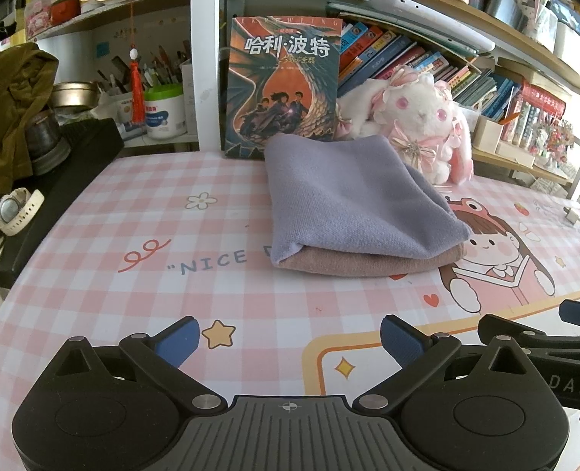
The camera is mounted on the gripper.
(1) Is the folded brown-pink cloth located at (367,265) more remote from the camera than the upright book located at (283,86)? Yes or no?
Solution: No.
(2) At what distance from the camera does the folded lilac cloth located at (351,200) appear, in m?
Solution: I'd say 0.252m.
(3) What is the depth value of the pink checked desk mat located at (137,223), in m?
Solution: Approximately 0.299m.
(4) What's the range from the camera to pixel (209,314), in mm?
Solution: The depth is 215mm.
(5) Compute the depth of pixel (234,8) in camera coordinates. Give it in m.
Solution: Around 0.498m.
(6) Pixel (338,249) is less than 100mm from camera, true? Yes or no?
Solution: No.
